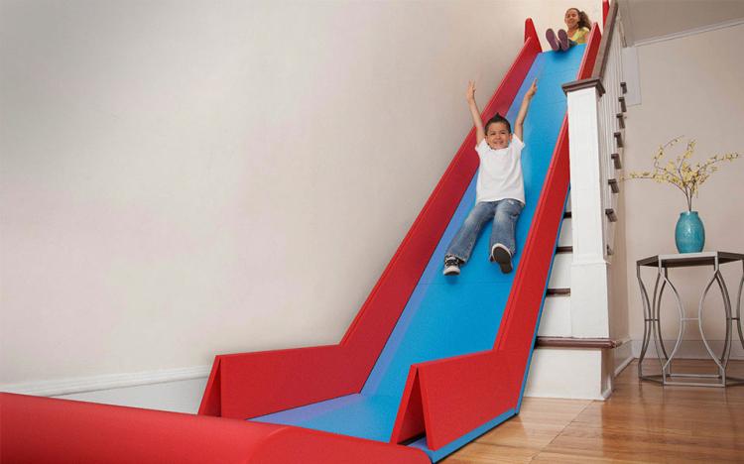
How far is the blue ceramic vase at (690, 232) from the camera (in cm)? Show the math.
Edges: (690, 210), (690, 253)
Actual size ~ 21.2 cm
Apparent size = 253 - 210 = 43 px
Focal length ~ 560 px
Depth = focal length * actual size / apparent size = 560 * 21.2 / 43 = 276.1 cm
